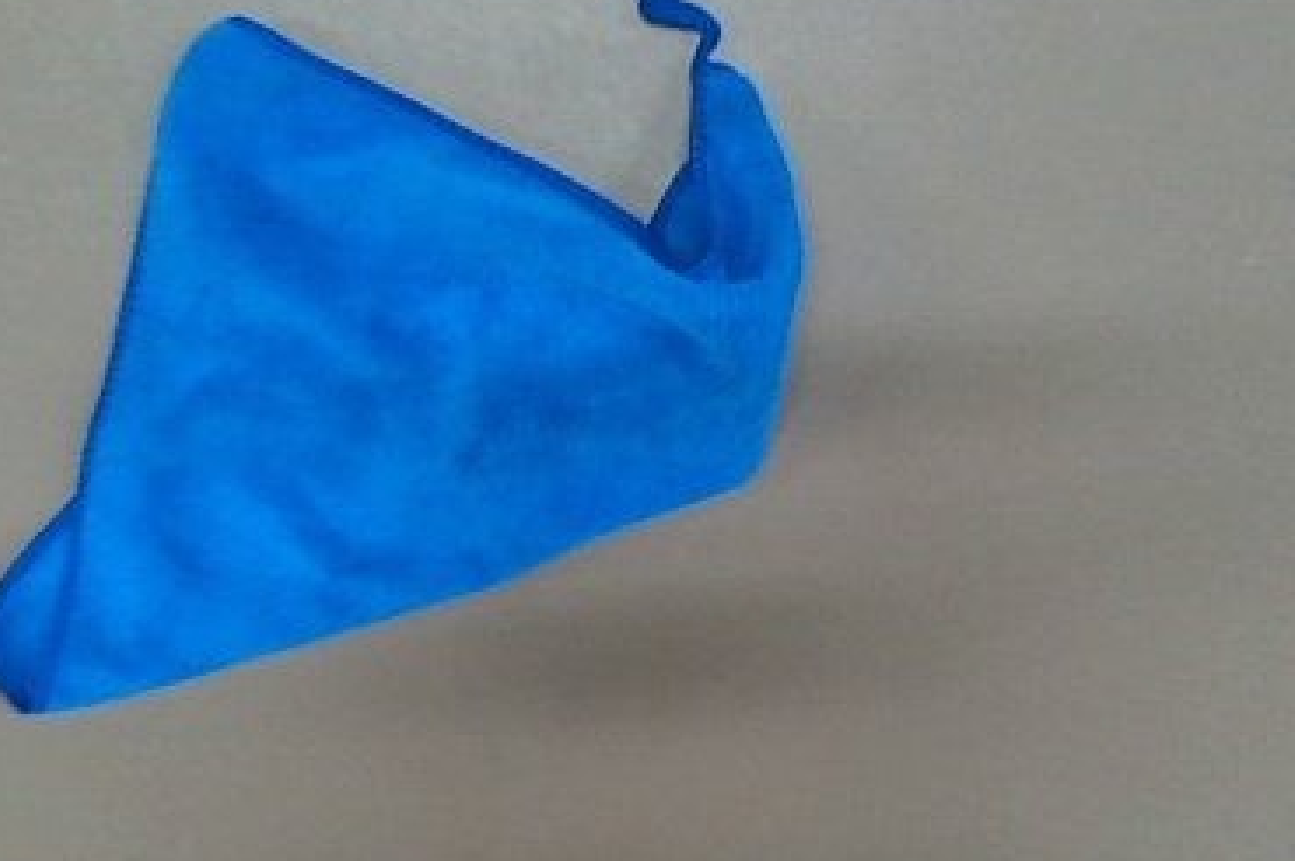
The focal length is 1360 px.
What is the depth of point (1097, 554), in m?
0.462
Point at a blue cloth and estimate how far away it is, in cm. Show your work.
Pixel: (411, 365)
Endpoints: (267, 30), (437, 600)
Span in the image = sqrt((437 - 267)^2 + (600 - 30)^2) = 595 px
Real span: about 19.1 cm
Depth = focal length * real span / span in the image = 1360 * 19.1 / 595 = 43.7 cm
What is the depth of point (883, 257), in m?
0.441
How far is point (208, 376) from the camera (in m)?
0.447
